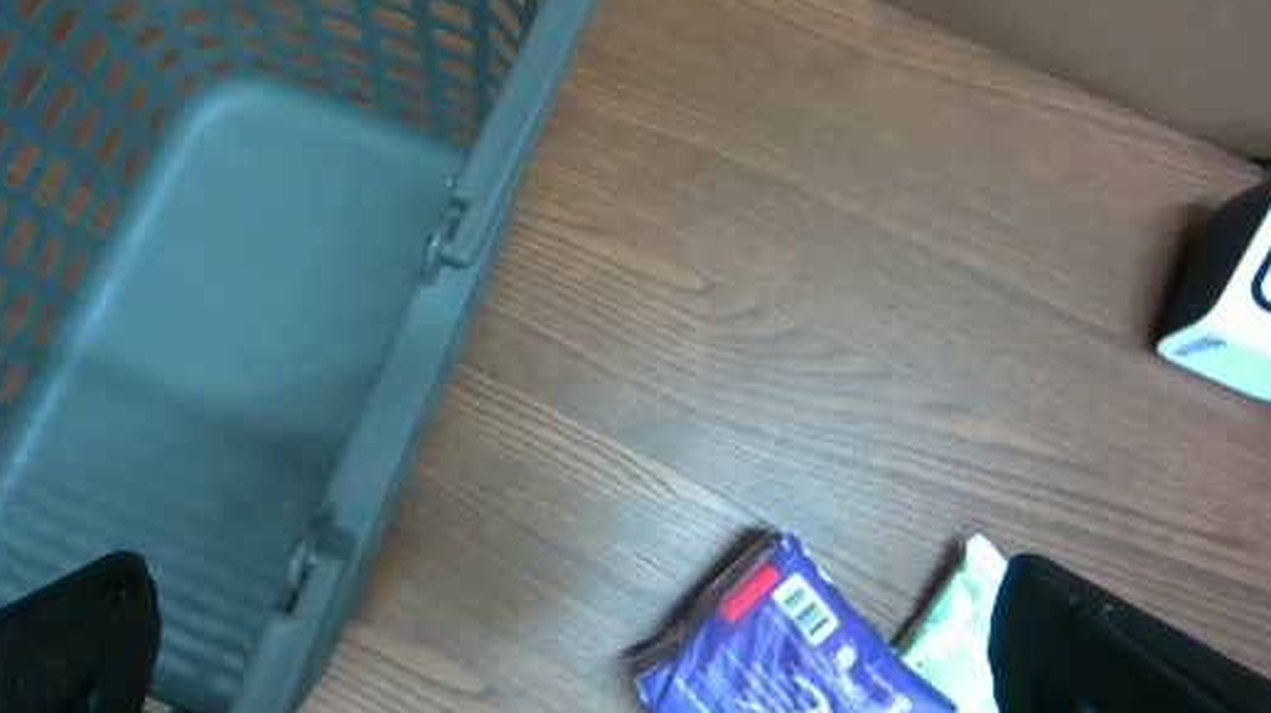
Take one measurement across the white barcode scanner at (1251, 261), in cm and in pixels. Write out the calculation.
Real size ≈ 12.9 cm
Edges: (1251, 190), (1251, 394)
Apparent size = 394 - 190 = 204 px
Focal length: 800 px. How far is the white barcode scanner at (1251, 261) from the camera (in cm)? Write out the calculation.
Depth = focal length × real size / apparent size = 800 × 12.9 / 204 = 50.6 cm
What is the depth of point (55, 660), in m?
0.076
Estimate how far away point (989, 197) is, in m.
0.549
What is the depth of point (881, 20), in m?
0.582
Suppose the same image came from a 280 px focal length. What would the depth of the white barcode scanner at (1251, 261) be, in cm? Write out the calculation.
Depth = focal length × real size / apparent size = 280 × 12.9 / 204 = 17.7 cm
